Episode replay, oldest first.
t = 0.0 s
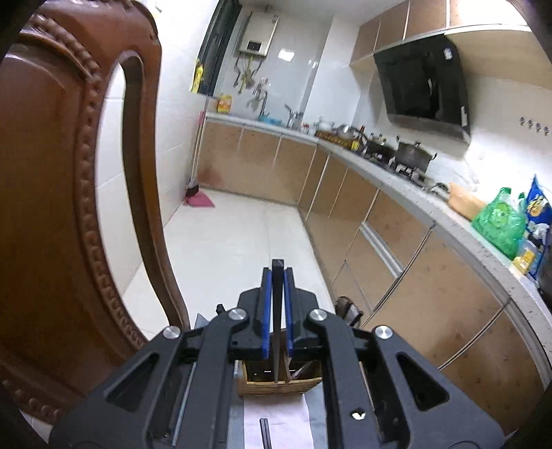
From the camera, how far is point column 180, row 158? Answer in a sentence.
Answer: Looking through the camera, point column 180, row 158 is about 1.39 m away.
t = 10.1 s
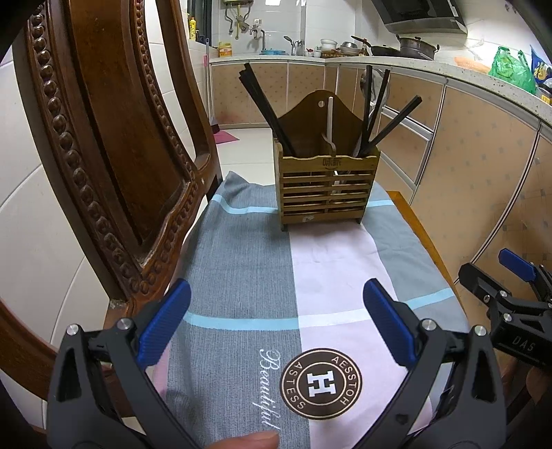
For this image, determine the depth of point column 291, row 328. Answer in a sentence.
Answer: In this image, the depth of point column 291, row 328 is roughly 0.22 m.
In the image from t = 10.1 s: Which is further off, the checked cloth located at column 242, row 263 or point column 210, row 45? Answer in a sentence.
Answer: Comparing the checked cloth located at column 242, row 263 with point column 210, row 45, the object at greater depth is point column 210, row 45.
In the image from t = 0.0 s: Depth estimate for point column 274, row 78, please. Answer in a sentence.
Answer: Seen from the camera, point column 274, row 78 lies at a depth of 2.06 m.
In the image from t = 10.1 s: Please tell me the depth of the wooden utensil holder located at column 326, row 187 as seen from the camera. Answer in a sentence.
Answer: The wooden utensil holder located at column 326, row 187 lies at roughly 0.29 m from the camera.
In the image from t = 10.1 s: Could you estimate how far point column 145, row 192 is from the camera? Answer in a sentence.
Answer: The range from the camera to point column 145, row 192 is 0.18 m.
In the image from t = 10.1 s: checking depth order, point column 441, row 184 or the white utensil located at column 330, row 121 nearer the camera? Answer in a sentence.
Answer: Weighing point column 441, row 184 against the white utensil located at column 330, row 121 for camera distance, the nearer is the white utensil located at column 330, row 121.
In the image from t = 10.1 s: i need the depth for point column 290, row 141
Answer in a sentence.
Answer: The depth at point column 290, row 141 is 0.30 m.
